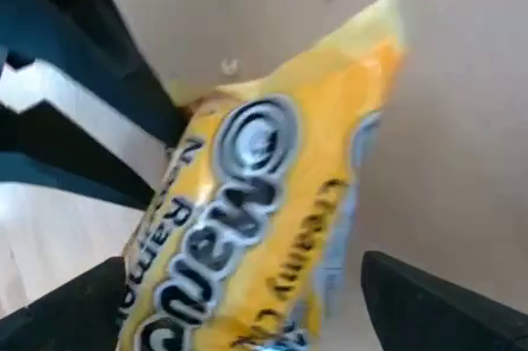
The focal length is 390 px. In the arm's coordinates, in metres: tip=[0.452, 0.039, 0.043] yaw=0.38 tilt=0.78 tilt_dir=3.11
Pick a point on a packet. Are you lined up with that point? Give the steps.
Packet: at (256, 221)
Going straight down, the gripper lands at: (245, 275)
Gap right in the image ≈ 0.011 m
Gap up in the image ≈ 0.017 m
Image right, in the arm's axes = (cos(yaw), sin(yaw)) = (cos(0.38), sin(0.38)) = (0.929, 0.371)
Image up, in the arm's axes = (-sin(yaw), cos(yaw)) = (-0.371, 0.929)
Move = gap right × image right + gap up × image up = 0.011 × (0.929, 0.371) + 0.017 × (-0.371, 0.929) = (0.004, 0.020) m
New position = tip + move = (0.452, 0.039) + (0.004, 0.020) = (0.456, 0.059) m
Length of the move = √(0.004² + 0.020²) = 0.02040 m
Lined up (within 0.02 m)? 0.02040 ≥ 0.02, so no
